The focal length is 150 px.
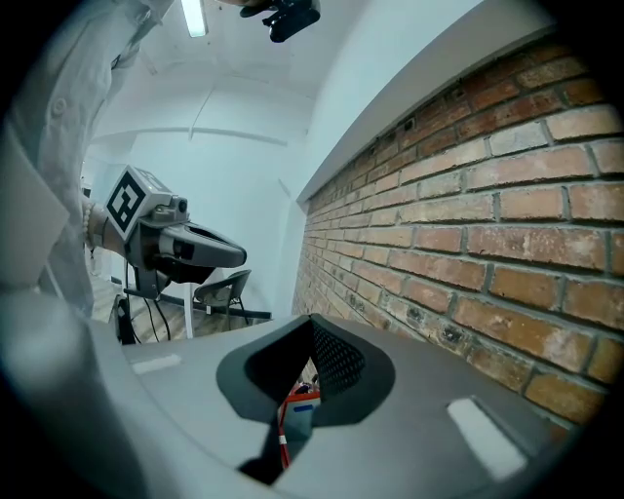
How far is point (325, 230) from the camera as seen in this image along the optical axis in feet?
3.07

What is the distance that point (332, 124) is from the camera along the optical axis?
0.60 m

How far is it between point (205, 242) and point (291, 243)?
1.42 m

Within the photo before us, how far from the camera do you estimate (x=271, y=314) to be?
1600mm

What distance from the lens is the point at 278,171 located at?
1.55 metres

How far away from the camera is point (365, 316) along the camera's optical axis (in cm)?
42.5

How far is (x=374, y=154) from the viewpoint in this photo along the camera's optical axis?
19.78 inches

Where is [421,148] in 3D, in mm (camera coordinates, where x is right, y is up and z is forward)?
(291, 253, 295)

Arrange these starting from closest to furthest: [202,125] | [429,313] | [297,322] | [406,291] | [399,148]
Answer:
[297,322]
[429,313]
[406,291]
[399,148]
[202,125]

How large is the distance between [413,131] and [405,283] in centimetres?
43.2

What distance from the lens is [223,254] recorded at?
0.15 m

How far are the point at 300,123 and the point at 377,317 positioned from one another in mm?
2159

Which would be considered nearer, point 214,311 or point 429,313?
point 429,313

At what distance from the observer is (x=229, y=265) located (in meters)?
0.16

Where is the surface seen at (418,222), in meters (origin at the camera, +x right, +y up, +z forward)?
(0.254, 0.051, 0.303)

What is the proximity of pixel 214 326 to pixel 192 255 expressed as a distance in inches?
65.12

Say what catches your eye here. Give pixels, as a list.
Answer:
- box (297, 414)

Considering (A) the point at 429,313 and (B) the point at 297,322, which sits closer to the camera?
(B) the point at 297,322
